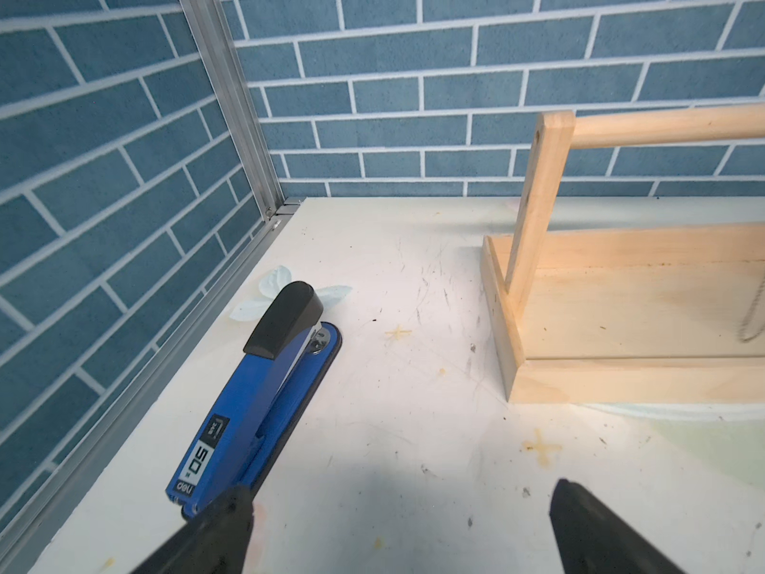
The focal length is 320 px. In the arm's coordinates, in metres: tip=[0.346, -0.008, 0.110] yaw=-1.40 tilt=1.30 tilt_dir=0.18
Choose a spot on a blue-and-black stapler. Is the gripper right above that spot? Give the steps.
Blue-and-black stapler: pixel (259, 398)
Going straight down, the gripper lands at: (411, 572)
Offset right in the picture ~ -0.090 m
Offset up in the picture ~ 0.074 m
Picture right, in the arm's axes = (cos(yaw), sin(yaw)) = (cos(-1.40), sin(-1.40)) = (0.170, -0.985)
Picture up, in the arm's axes = (-sin(yaw), cos(yaw)) = (0.985, 0.170)
Move = offset right * picture right + offset up * picture up = -0.090 * (0.170, -0.985) + 0.074 * (0.985, 0.170) = (0.058, 0.101) m
Goal = tip + move = (0.346, -0.008) + (0.058, 0.101) = (0.404, 0.093) m
Distance to move = sqrt(0.058**2 + 0.101**2) = 0.116 m
Lined up (within 0.02 m)? 0.116 >= 0.02, so no
